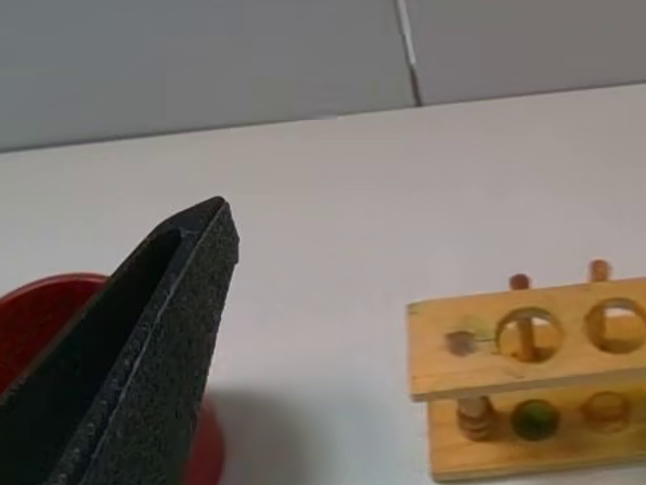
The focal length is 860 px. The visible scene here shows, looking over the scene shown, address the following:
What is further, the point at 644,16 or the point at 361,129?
the point at 361,129

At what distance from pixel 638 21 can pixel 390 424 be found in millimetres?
240

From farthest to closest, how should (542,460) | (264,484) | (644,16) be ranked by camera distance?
(644,16), (264,484), (542,460)

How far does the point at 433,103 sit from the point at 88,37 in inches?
7.09

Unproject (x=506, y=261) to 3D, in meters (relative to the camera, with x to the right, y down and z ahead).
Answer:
(0.090, 0.009, 0.411)

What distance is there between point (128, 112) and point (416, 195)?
170mm

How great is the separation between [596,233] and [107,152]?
281 millimetres

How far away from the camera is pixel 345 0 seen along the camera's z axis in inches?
16.95

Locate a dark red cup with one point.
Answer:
(4, 367)

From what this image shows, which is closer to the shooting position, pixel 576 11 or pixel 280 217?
pixel 576 11

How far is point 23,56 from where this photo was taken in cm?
47.7

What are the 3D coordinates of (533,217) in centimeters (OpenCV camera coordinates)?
(10.7, -1.3, 42.4)

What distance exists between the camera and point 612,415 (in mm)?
338

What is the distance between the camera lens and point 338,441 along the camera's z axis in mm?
378

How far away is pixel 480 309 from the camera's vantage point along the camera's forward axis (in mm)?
295

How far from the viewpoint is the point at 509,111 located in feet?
1.543

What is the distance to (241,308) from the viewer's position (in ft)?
1.421

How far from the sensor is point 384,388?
389 millimetres
